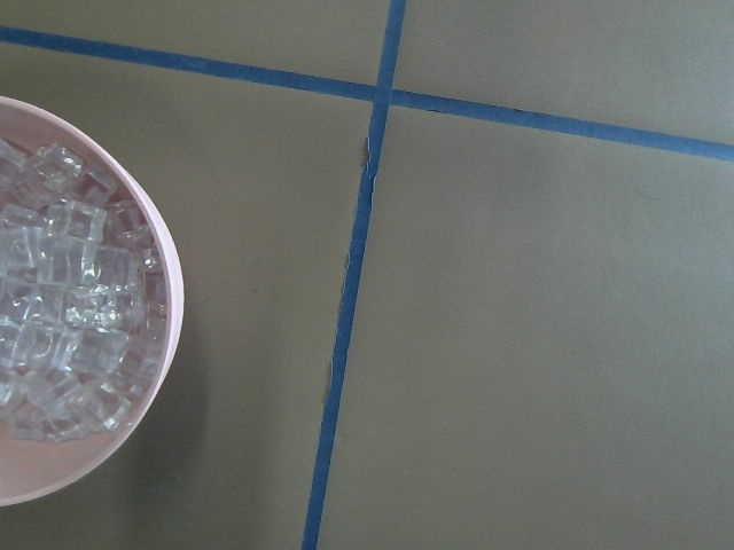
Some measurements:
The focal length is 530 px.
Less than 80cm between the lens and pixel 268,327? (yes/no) yes
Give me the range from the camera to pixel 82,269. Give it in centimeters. 28.8cm
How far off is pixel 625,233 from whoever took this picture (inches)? 13.8in
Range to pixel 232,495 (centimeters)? 35.4cm
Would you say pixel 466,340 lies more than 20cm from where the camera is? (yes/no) yes
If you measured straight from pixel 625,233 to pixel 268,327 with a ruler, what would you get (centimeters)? 24.3cm
